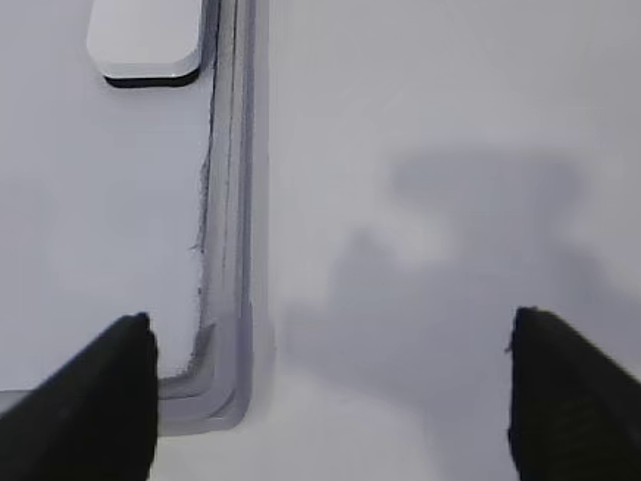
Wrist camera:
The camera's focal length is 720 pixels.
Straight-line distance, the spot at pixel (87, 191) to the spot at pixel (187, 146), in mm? 57 mm
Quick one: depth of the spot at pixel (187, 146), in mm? 391 mm
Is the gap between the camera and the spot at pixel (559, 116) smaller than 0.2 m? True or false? False
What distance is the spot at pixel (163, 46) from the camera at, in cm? 39.4 cm
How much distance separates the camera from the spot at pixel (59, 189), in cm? 38.0 cm
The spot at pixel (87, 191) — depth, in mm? 378 mm
